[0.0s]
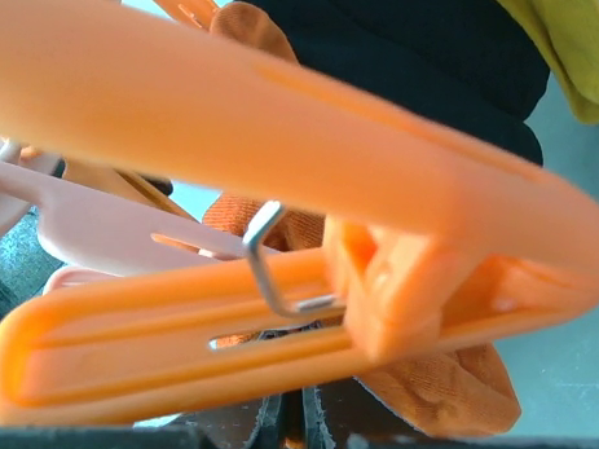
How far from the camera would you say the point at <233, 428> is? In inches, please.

Approximately 2.8 inches

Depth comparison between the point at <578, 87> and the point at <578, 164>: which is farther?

The point at <578, 164>

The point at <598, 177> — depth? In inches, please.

Approximately 15.1 inches

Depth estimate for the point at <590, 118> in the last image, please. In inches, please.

Approximately 14.6 inches

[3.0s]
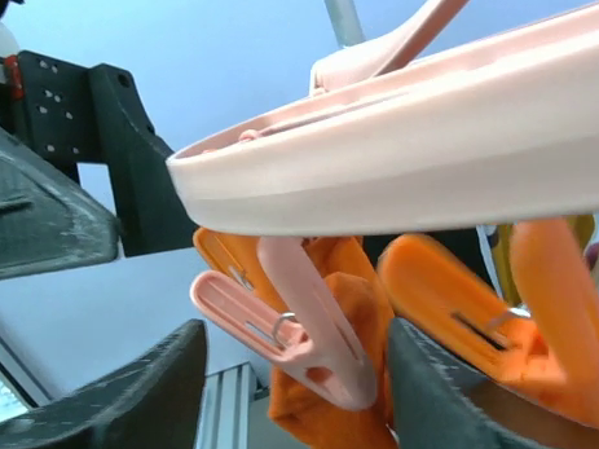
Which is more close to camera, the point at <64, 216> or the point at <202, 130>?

The point at <64, 216>

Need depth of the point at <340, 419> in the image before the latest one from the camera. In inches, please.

Approximately 3.0 inches

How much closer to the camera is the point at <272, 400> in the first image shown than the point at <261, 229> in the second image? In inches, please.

1.0 inches

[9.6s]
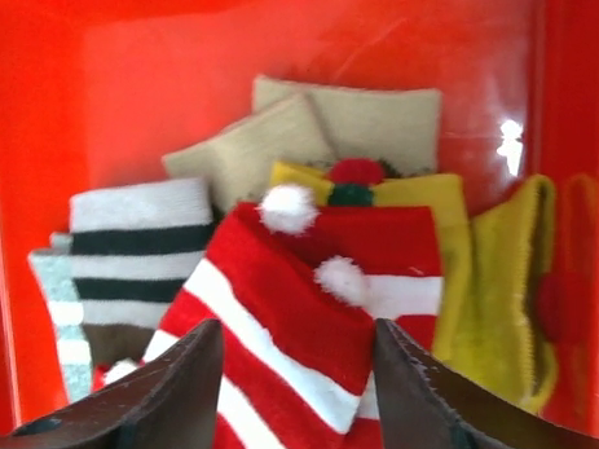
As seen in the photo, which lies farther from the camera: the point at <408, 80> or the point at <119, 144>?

The point at <119, 144>

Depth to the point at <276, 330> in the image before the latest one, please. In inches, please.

Approximately 5.9 inches

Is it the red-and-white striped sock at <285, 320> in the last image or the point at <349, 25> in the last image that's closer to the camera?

The red-and-white striped sock at <285, 320> in the last image

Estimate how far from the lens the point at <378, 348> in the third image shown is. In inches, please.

Approximately 5.2 inches

